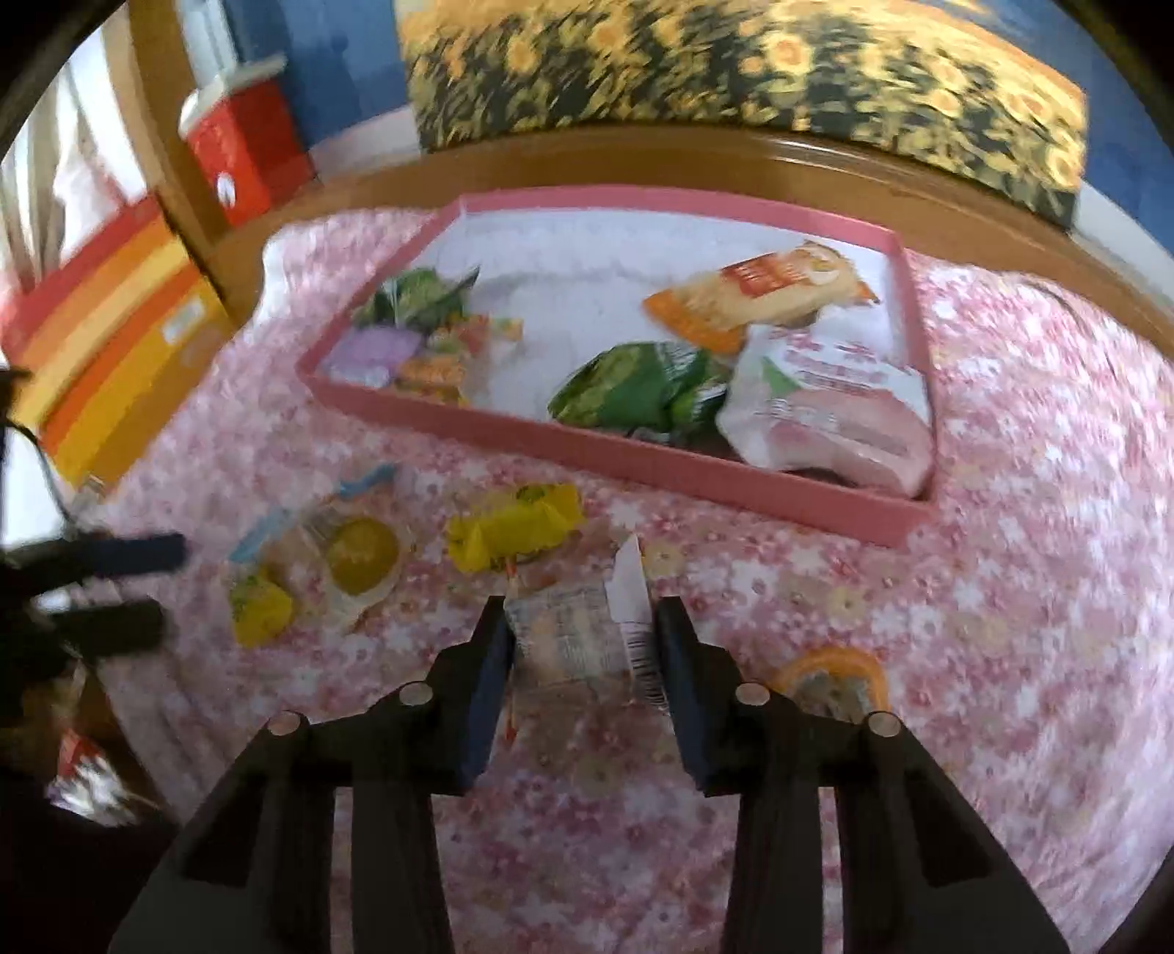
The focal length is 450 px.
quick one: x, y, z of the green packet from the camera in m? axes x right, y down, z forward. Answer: 0.016, -0.033, 0.139
